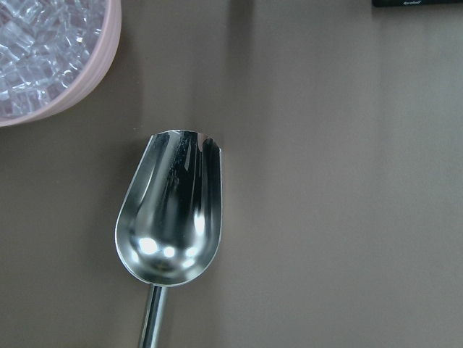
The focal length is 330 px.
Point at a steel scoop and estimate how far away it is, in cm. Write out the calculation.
Location: (169, 220)
Endpoints: (115, 238), (219, 240)
Apparent span = √((219 - 115)² + (240 - 238)²) = 104 px
Real span ≈ 9.8 cm
Depth = focal length × real span / apparent span = 330 × 9.8 / 104 = 31.1 cm
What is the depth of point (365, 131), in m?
0.346
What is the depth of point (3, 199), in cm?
35.9
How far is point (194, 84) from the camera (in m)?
0.348
